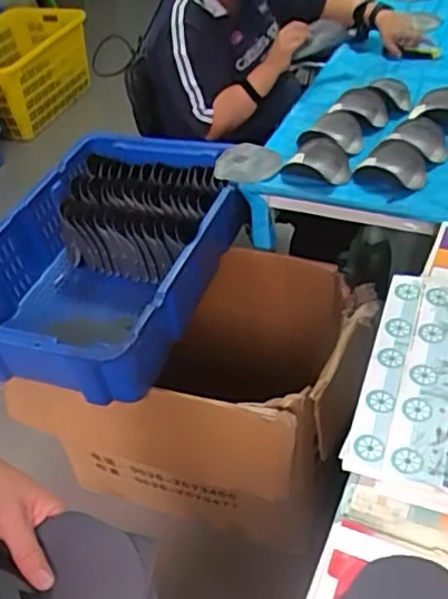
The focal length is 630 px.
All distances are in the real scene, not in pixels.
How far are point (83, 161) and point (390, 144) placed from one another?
746 mm

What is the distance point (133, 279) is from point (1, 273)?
28.4cm

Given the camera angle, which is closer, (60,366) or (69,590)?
(69,590)

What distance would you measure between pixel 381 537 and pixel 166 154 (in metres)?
1.086

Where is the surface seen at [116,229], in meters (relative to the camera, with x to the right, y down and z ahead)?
(-0.230, -0.149, 1.355)

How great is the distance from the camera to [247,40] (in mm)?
1885

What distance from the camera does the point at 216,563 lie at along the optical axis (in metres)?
1.507

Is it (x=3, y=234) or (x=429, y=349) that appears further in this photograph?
(x=3, y=234)

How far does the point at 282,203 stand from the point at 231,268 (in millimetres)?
177

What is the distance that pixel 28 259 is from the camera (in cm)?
145.9

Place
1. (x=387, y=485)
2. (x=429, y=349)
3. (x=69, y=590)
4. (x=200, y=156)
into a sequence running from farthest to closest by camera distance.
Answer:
(x=200, y=156) > (x=429, y=349) > (x=387, y=485) > (x=69, y=590)

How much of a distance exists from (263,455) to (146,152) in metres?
0.818

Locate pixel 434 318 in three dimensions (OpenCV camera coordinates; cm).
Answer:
(33.0, 3.1, 100.5)

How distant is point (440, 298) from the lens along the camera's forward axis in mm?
1039

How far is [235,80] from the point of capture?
178.7 cm

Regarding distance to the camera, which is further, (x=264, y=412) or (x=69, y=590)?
(x=264, y=412)

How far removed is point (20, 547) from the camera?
1.637ft

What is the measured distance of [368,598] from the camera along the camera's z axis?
2.235ft

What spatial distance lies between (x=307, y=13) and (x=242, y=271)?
1.118 metres

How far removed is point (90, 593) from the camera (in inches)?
18.95

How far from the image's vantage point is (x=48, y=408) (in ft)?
4.265

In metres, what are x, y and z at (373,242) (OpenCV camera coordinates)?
(0.524, -0.197, 2.255)

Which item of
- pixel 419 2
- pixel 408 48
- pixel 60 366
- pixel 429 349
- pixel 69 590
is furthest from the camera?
pixel 419 2
